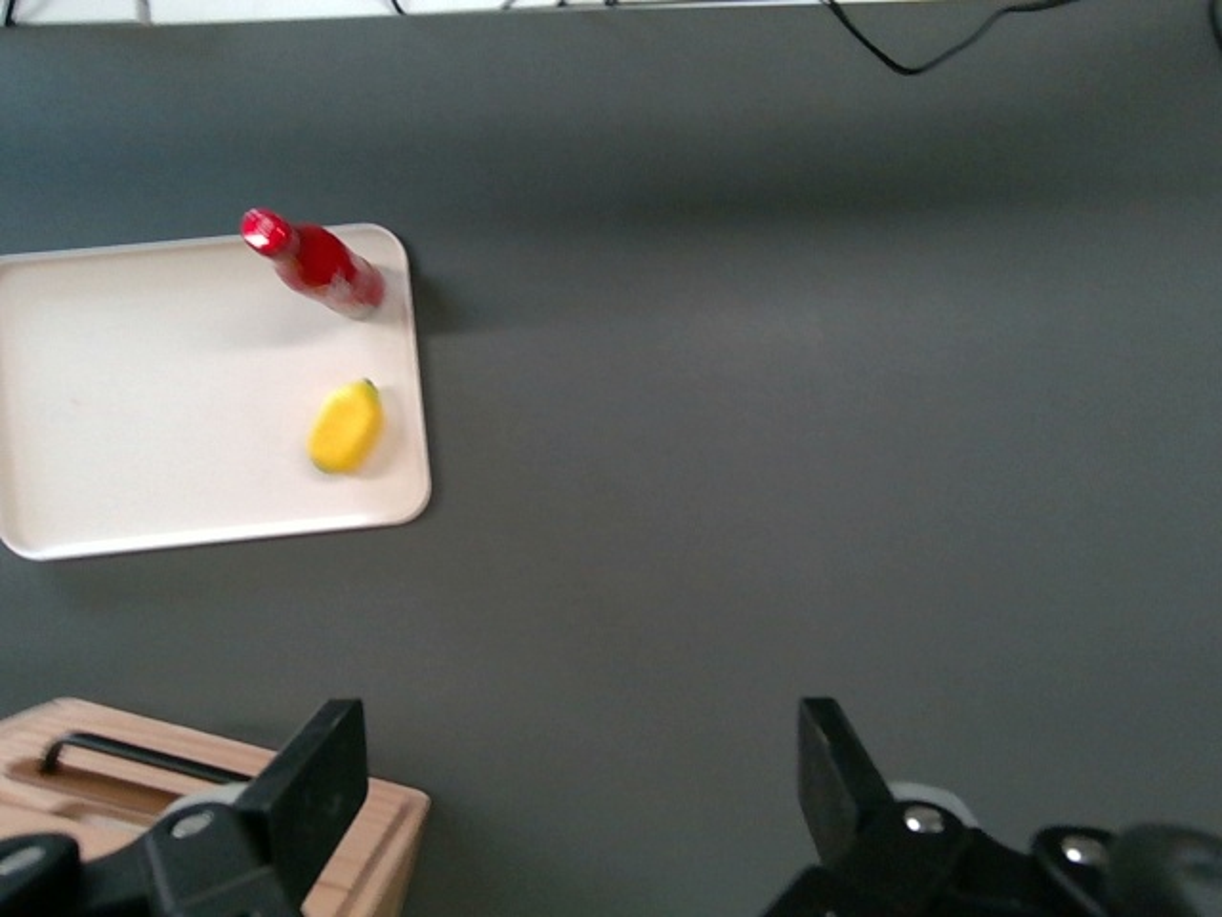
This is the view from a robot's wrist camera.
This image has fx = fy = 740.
**Question:** how wide would u say the yellow fruit located at (348, 428) is
**Answer:** 5.4 cm.

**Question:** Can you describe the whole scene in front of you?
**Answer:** I see a dark grey surface with a cream-white tray on the left, holding a red-capped bottle and a yellow fruit-like item. Below the tray is a light wooden object with a black handle, partly hidden by one of my black gripper fingers. The right side of the surface is mostly empty, and a black cable hangs at the top.

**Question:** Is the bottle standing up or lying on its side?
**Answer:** The bottle is standing upright.

**Question:** distance from the cream-white tray located at (153, 402) to the yellow fruit located at (348, 428)?
**Answer:** 18.5 cm.

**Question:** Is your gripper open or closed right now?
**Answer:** My gripper is open, with its two black fingers spread wide apart.

**Question:** Guess the length of the yellow fruit located at (348, 428).
**Answer:** 8.7 cm.

